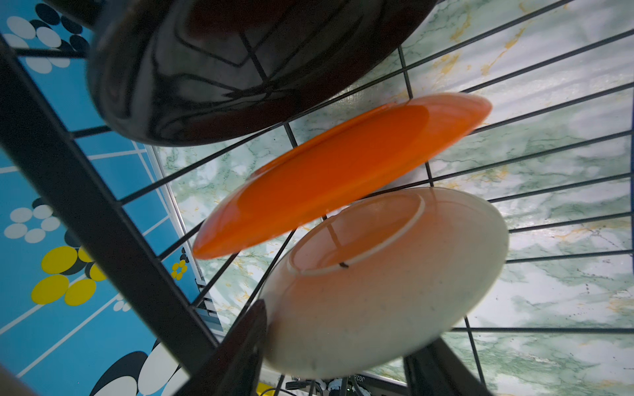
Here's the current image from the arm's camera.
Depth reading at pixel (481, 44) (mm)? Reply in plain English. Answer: From the viewpoint of this photo, pixel (481, 44) is 149 millimeters away.
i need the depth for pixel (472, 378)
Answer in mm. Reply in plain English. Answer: Seen from the camera, pixel (472, 378) lies at a depth of 57 millimeters.
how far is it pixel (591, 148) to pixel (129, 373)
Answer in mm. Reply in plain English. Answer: A straight line from pixel (591, 148) to pixel (129, 373) would be 593 millimeters long.
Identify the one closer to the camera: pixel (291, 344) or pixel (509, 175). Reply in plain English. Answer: From the camera's viewpoint, the closer of pixel (291, 344) and pixel (509, 175) is pixel (291, 344).
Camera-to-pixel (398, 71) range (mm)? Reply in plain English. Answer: The estimated depth of pixel (398, 71) from the camera is 168 millimeters.
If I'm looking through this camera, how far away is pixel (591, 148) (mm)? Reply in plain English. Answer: Looking through the camera, pixel (591, 148) is about 157 millimeters away.
